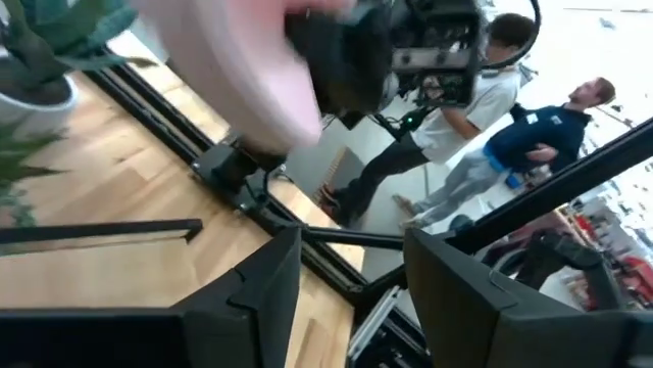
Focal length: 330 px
Do you need to move left to be aligned with the small plant at pixel (55, 35)?
Answer:
Yes.
Estimate the camera's range to the small plant at pixel (55, 35). Measure in centimetres.
Answer:
34.2 centimetres.
